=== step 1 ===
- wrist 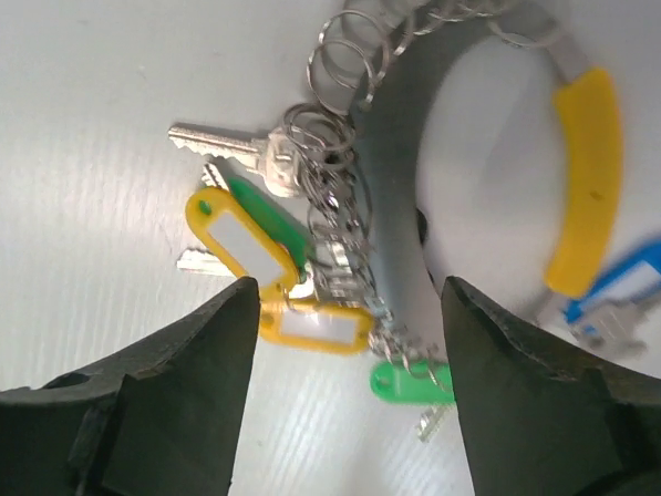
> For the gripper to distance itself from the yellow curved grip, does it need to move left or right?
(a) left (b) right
a
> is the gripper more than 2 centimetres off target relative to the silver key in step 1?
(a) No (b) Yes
b
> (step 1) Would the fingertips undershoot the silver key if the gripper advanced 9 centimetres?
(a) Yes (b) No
b
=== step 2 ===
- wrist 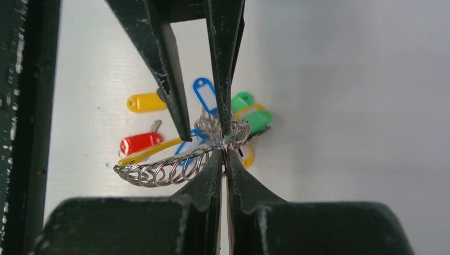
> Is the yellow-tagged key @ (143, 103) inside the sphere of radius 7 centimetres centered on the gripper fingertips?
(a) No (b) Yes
a
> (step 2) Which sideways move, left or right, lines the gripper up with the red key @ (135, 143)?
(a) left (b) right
a
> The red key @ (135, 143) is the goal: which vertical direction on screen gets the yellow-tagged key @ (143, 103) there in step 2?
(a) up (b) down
b
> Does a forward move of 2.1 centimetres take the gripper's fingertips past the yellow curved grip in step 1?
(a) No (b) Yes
a
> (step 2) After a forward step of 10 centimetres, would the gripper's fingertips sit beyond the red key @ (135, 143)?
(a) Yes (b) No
a
